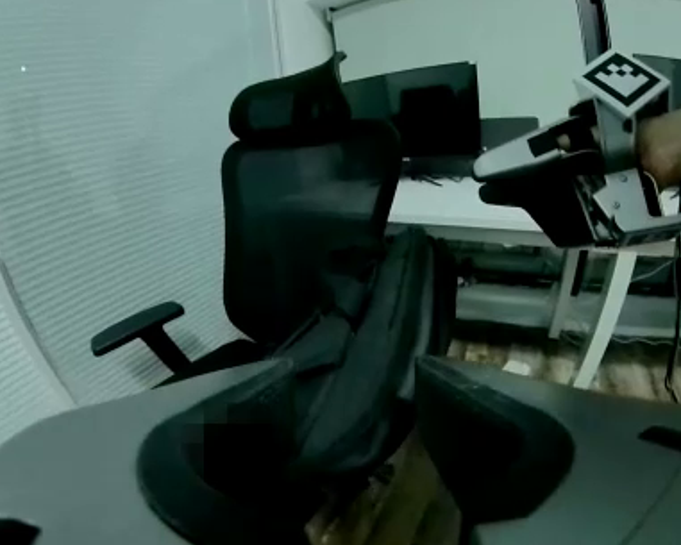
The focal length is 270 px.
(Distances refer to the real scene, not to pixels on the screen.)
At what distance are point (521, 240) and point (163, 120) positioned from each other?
1.131m

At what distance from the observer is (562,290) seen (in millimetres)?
1063

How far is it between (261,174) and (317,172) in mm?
172

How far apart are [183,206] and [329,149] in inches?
25.06

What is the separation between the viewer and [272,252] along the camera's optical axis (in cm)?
63.6

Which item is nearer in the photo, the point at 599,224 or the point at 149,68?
the point at 599,224

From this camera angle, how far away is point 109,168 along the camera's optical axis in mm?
624

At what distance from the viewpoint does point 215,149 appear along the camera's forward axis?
0.916 m

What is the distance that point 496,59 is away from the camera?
960mm

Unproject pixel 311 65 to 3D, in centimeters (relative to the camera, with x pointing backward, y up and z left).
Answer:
(-123.5, 114.4, 17.6)

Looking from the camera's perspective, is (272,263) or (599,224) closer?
(599,224)

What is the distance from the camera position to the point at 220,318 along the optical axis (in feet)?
3.518

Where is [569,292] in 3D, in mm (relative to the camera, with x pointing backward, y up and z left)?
(-1048, -130, -1074)

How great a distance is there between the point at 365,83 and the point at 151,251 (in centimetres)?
106.5

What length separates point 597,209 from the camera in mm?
167

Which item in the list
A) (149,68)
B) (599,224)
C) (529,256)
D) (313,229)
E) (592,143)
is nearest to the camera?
(592,143)

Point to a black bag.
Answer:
(370, 343)

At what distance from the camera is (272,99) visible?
1.768ft
